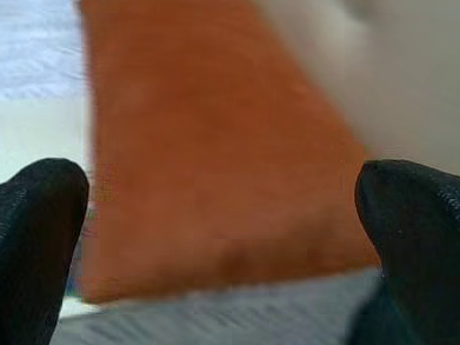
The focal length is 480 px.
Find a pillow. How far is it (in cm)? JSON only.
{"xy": [230, 163], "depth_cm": 34.6}
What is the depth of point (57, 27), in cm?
70.2
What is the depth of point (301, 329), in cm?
44.4
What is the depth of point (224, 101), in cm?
39.4
